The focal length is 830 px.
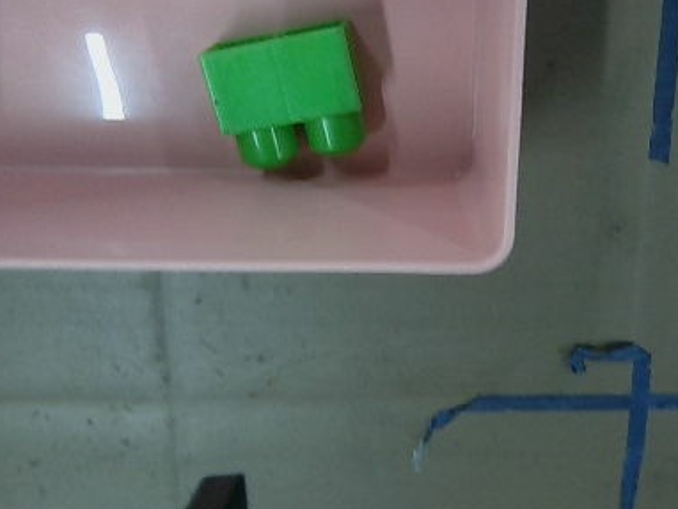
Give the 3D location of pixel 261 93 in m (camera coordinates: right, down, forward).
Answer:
(-0.033, -0.070, 0.361)

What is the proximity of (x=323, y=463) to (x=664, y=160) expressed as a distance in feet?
0.802

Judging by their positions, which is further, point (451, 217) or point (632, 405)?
point (632, 405)

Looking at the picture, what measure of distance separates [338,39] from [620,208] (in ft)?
0.537

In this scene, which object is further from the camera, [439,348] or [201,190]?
[439,348]

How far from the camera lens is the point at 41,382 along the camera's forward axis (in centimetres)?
46.4

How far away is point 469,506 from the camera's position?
18.53 inches

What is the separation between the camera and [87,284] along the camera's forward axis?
0.441 meters

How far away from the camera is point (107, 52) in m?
0.392

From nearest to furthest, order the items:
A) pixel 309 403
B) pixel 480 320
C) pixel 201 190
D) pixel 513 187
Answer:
pixel 513 187, pixel 201 190, pixel 480 320, pixel 309 403

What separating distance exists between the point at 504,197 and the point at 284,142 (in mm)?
118

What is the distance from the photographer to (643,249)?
1.328 ft

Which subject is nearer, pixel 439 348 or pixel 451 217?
pixel 451 217

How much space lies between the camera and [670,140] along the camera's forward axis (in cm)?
38.3

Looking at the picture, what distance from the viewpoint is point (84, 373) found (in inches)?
18.09

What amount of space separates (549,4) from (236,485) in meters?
0.289

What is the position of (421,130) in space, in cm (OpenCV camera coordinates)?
(3.9, -6.0, 39.2)

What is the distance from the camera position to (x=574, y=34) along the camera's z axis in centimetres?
36.9

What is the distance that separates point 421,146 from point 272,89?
0.079m

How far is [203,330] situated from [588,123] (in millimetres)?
223

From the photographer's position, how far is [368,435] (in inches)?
18.07

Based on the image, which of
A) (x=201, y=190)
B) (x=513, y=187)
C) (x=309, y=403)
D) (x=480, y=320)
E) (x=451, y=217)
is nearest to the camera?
(x=513, y=187)

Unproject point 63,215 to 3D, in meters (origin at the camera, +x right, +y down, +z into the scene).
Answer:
(-0.117, -0.017, 0.368)
